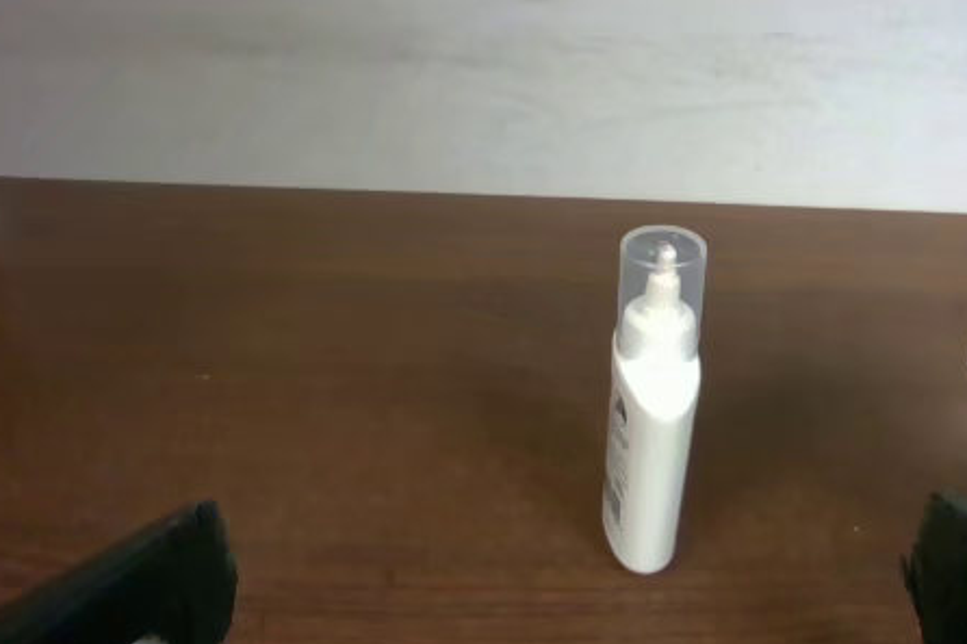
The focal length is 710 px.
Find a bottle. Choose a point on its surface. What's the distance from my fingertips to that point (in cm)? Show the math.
Where the fingertips would meet: pixel (572, 535), depth ≈ 9.5 cm
Bottle: pixel (655, 367), depth ≈ 24.5 cm
Forward = object depth - fingertip depth = 24.5 - 9.5 = 15.0 cm
Right of the fingertips ≈ 2.7 cm
Down from the fingertips ≈ -0.6 cm
Distance = sqrt(forward^2 + right^2 + down^2) = sqrt(15.0^2 + 2.7^2 + (-0.6)^2) = 15.3 cm
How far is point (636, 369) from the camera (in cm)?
24.6
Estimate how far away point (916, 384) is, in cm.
40.6
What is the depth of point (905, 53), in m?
0.56
